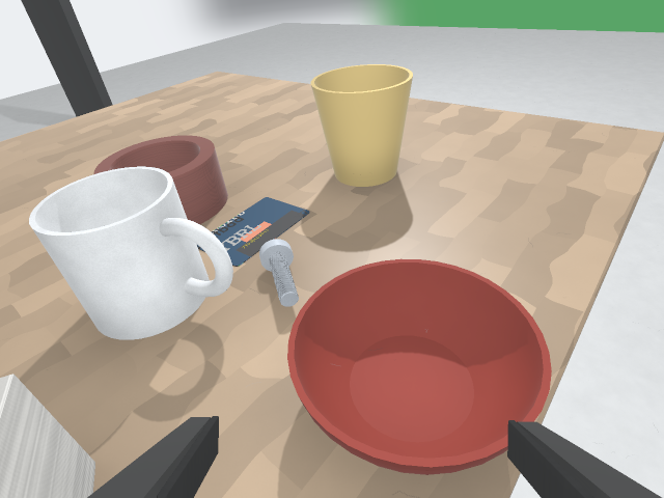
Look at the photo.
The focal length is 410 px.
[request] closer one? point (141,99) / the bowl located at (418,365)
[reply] the bowl located at (418,365)
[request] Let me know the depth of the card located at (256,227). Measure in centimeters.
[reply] 33.5 cm
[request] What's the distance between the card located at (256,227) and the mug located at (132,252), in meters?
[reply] 0.128 m
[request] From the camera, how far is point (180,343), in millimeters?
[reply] 243 mm
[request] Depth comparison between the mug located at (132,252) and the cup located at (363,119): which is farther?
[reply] the cup
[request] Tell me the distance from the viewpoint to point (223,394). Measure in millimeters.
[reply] 212 mm
